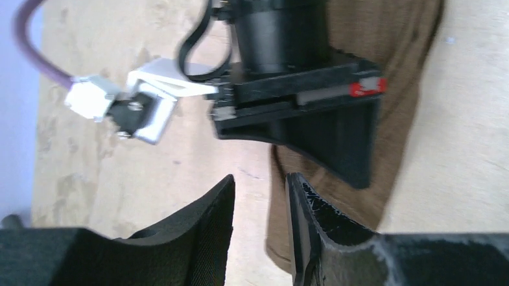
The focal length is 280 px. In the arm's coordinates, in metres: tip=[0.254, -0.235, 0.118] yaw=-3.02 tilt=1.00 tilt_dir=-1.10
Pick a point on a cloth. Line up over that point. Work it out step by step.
Cloth: at (386, 6)
Where the gripper would land: (327, 171)
Offset right in the image ≈ 0.054 m
Offset up in the image ≈ 0.129 m
Image right, in the arm's axes = (cos(yaw), sin(yaw)) = (cos(-3.02), sin(-3.02)) = (-0.993, -0.121)
Image up, in the arm's axes = (-sin(yaw), cos(yaw)) = (0.121, -0.993)
Move = offset right * image right + offset up * image up = 0.054 * (-0.993, -0.121) + 0.129 * (0.121, -0.993) = (-0.038, -0.135) m
Goal = tip + move = (0.254, -0.235) + (-0.038, -0.135) = (0.216, -0.370) m
Length of the move = sqrt((-0.038)^2 + (-0.135)^2) = 0.140 m
Lined up before moving (within 0.02 m)? 0.140 >= 0.02, so no
